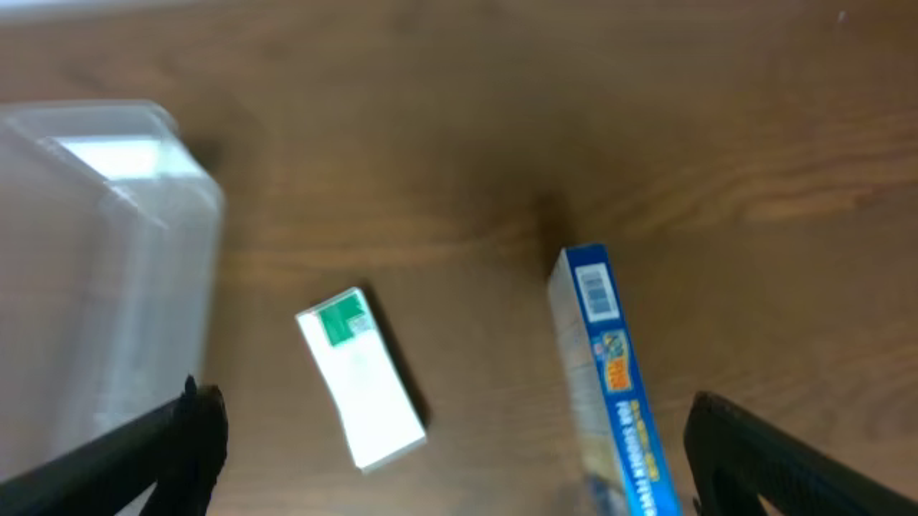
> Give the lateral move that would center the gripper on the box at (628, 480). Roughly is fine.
9 cm to the right.
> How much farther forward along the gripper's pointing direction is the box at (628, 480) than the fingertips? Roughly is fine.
About 10 cm along the axis.
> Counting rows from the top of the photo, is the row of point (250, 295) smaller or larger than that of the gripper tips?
The row number is smaller for point (250, 295).
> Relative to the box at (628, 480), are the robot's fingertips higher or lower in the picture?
The robot's fingertips are higher in the picture.
